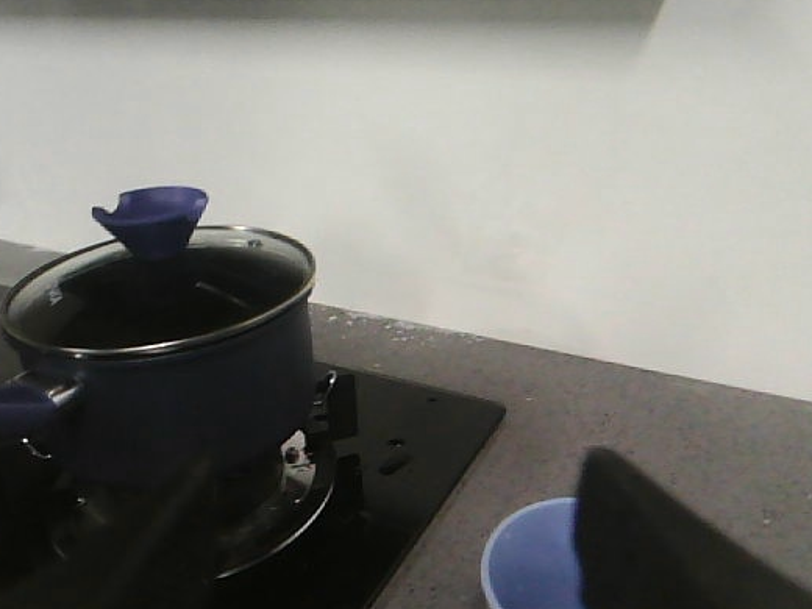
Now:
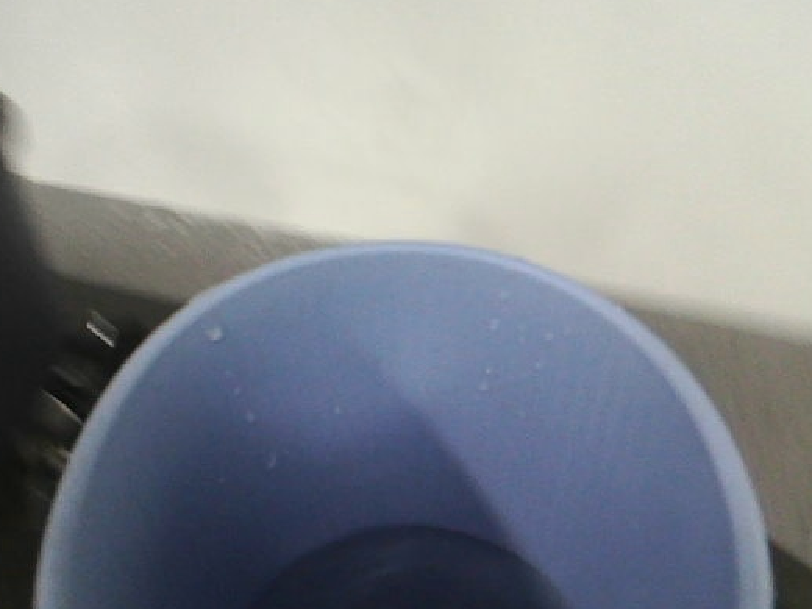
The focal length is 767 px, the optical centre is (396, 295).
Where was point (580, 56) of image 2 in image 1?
[623, 214]
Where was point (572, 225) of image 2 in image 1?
[623, 323]
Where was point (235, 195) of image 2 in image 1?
[387, 299]
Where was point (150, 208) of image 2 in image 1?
[327, 307]
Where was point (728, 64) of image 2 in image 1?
[720, 221]
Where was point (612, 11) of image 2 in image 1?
[642, 187]
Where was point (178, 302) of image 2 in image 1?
[353, 370]
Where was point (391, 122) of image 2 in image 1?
[497, 252]
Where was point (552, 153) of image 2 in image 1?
[607, 274]
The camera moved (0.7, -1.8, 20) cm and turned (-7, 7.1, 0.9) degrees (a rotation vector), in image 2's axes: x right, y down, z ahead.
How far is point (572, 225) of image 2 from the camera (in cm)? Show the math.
Match in image 1: (623, 323)
Lens distortion: small
Corrected for the turn = (623, 323) rotated by (7, -7.1, -0.9) degrees = (523, 227)
Parallax in x = 523 - 572 = -49 px
Pixels from centre = 523 - 396 = 127 px
Depth = (focal length * move right - pixels from centre * move ahead) / parallax = (767 * 0.7 - 127 * 20) / (-49) = (536.9 - 2540) / (-49) = -2003.1 / (-49) = 40.9 cm
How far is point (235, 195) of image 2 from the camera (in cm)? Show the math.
Match in image 1: (387, 299)
Lens distortion: small
Corrected for the turn = (387, 299) rotated by (7, -7.1, -0.9) degrees = (290, 205)
Parallax in x = 290 - 235 = 55 px
Pixels from centre = 290 - 396 = -106 px
Depth = (focal length * move right - pixels from centre * move ahead) / parallax = (767 * 0.7 - (-106) * 20) / 55 = (536.9 - (-2120)) / 55 = 2656.9 / 55 = 48.3 cm
